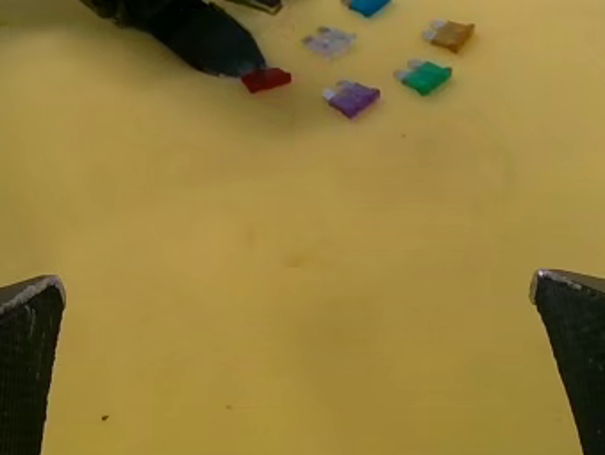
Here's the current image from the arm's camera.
From the surface at (x=250, y=247), how far is the surface at (x=188, y=27)?
Around 0.130 m, point to point.
Along the viewing direction, how far away is the surface at (x=250, y=247)?
Approximately 0.234 m.
The surface at (x=370, y=75) from the surface at (x=604, y=402), distance?
They're about 0.227 m apart.
At what distance from the camera does the surface at (x=331, y=115) appear?
Estimated at 0.282 m.
At what distance from the camera does the surface at (x=604, y=402) appear?
0.090 m from the camera.
